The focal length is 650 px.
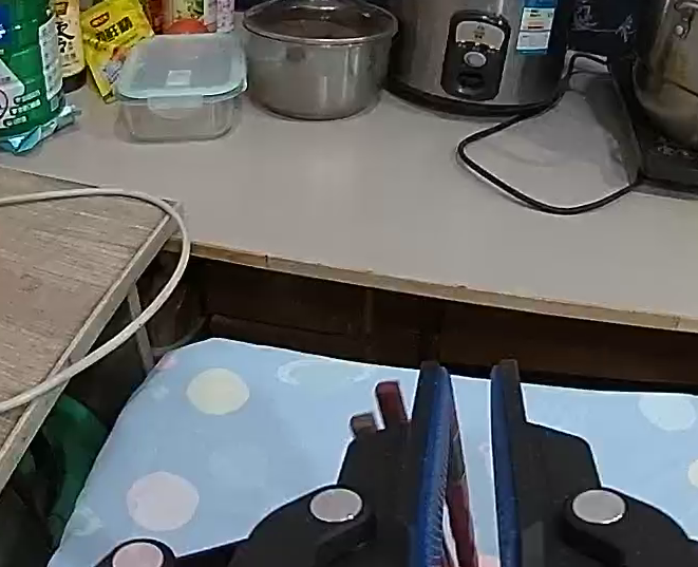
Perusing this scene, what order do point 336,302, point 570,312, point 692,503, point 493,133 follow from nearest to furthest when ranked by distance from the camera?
point 692,503, point 570,312, point 336,302, point 493,133

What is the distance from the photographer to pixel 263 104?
772 mm

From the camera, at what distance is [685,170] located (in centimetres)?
64.2

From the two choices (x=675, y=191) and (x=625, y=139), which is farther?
(x=625, y=139)

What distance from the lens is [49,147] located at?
67.9 cm

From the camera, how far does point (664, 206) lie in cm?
64.4

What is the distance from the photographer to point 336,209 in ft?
2.003

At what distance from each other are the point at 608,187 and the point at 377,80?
30.3 centimetres

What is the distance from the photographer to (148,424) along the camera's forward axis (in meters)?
0.455

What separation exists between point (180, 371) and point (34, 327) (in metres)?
0.122

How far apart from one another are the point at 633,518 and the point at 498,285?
1.547 feet

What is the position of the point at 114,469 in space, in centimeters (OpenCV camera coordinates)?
(-16.7, 13.1, 42.2)

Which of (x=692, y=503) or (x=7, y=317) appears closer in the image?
(x=692, y=503)

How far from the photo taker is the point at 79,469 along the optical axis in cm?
64.4

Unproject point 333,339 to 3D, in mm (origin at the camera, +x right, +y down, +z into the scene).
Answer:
(-17, 59, 687)

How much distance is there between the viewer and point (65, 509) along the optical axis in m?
0.616

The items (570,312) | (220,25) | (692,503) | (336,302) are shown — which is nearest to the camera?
(692,503)

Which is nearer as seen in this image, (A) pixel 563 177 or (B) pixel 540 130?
(A) pixel 563 177

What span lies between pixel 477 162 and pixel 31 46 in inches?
20.18

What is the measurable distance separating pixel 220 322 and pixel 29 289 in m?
0.299

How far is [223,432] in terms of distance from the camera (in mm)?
454

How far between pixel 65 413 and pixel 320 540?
2.183 ft

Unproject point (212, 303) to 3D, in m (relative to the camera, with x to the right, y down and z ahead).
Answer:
(-0.155, 0.024, 0.728)
